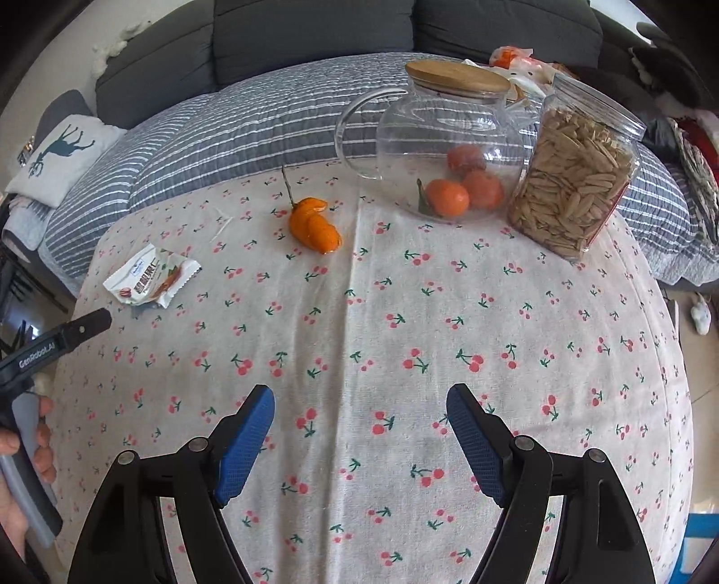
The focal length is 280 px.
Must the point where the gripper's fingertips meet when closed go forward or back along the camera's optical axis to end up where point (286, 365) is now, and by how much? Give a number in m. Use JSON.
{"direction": "forward", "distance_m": 0.046}

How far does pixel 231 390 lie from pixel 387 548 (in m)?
0.142

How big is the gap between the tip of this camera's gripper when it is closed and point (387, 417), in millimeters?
34

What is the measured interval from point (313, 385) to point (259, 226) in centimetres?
16.4

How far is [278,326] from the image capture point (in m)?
0.190

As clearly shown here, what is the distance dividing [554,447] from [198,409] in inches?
9.52

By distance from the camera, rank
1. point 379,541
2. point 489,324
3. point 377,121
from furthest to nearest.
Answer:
point 377,121 > point 489,324 > point 379,541

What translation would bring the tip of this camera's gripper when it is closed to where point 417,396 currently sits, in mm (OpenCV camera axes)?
(32, 11, 27)

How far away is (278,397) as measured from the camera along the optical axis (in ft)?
0.543

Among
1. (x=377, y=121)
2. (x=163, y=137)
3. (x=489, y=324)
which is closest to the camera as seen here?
(x=489, y=324)

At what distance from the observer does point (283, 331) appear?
0.616ft

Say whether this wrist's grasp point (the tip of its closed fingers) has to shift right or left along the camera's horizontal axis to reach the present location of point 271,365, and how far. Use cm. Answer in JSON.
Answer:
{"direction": "left", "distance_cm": 6.1}

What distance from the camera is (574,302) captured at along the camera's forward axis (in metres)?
0.176

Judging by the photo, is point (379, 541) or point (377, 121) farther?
point (377, 121)

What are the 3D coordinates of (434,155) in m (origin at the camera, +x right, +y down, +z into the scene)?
(0.056, -0.125, 0.183)

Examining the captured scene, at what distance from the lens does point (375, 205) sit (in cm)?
23.3

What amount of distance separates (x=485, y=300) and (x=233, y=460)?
0.179m

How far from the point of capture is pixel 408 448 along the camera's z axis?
14.2cm

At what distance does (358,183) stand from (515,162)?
14.9cm

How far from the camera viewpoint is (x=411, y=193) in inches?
8.41

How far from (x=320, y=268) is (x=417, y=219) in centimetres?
9.2

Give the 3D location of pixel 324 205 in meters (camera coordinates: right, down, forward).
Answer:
(-0.033, -0.098, 0.232)

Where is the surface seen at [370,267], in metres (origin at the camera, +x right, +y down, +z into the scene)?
(0.007, -0.036, 0.202)

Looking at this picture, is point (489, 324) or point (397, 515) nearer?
point (397, 515)

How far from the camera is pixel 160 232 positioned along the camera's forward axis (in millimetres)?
263

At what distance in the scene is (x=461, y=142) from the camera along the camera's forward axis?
0.554ft

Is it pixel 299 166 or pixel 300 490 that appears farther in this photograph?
pixel 299 166
